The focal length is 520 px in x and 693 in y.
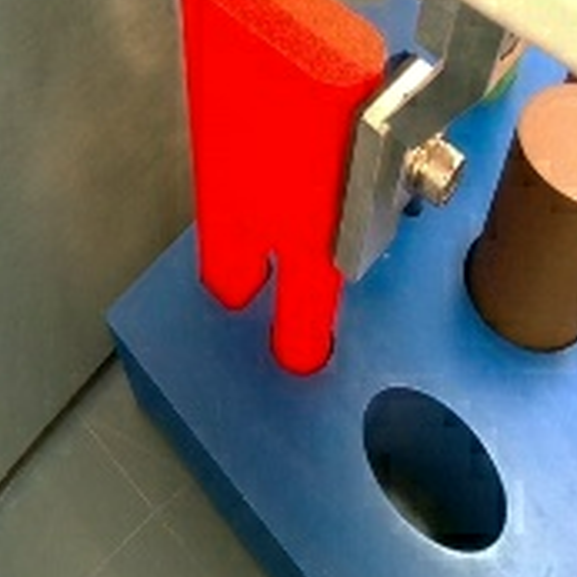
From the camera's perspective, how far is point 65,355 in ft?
0.720

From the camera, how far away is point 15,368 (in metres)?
0.207

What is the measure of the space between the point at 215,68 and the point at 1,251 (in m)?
0.131

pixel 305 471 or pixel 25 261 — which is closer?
pixel 305 471

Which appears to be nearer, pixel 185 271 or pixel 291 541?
pixel 291 541

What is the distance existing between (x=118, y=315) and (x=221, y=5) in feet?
0.343

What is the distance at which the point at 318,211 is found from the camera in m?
0.124

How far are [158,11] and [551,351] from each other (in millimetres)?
200

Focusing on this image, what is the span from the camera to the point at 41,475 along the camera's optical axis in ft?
0.693

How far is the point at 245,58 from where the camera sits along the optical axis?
0.115 meters

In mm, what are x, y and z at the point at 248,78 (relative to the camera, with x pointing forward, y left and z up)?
(118, 9, 36)

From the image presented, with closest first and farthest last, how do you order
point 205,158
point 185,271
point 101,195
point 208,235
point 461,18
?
1. point 461,18
2. point 205,158
3. point 208,235
4. point 185,271
5. point 101,195

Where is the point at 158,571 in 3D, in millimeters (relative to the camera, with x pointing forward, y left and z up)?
(196, 49, -81)

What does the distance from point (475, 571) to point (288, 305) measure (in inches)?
3.01

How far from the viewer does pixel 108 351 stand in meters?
0.231

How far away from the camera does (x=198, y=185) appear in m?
0.155

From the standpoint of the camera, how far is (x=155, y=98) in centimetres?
24.4

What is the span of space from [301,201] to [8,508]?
0.164 m

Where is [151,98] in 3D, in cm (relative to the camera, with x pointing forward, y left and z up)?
(24.3, 6.5, 6.8)

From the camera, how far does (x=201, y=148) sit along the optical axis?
14.4 cm

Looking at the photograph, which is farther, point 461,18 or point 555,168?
point 555,168

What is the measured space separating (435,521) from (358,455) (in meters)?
0.058

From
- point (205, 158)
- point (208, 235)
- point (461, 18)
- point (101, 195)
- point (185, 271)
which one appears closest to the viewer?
point (461, 18)
